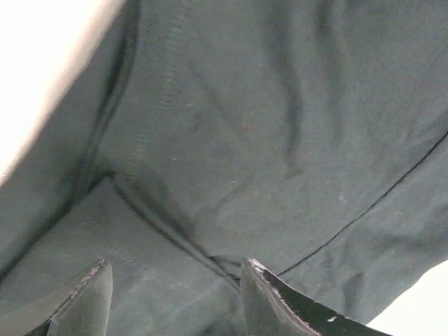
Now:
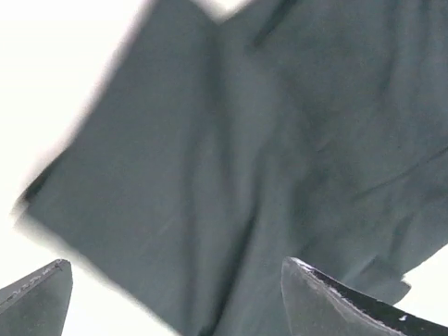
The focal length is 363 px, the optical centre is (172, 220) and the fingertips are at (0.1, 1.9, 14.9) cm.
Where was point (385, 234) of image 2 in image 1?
[333, 296]
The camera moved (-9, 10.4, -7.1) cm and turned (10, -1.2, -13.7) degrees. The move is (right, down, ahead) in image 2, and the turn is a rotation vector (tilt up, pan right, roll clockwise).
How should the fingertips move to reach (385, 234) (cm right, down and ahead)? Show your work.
Same point in image 1: (333, 296)
Lens distortion: small
With the camera's turn undone = (333, 296) rotated by (-10, 1.2, 13.7) degrees = (321, 407)
Shift in y = 407 - 234 = 173 px
Pixels from centre = 407 - 220 = 187 px
Depth = (focal length * move down - pixels from centre * move ahead) / shift = (363 * 10.4 - 187 * (-7.1)) / 173 = (3775.2 - (-1327.7)) / 173 = 5102.9 / 173 = 29.5 cm
Right of the camera ~ 17.5 cm
Down from the camera ~ 1.1 cm
From the fingertips = (right, down, depth) - fingertips = (17.5, 1.1, 29.5) - (0.1, 1.9, 14.9) = (17.4, -0.8, 14.6) cm
Would the fingertips close on that exact spot? no
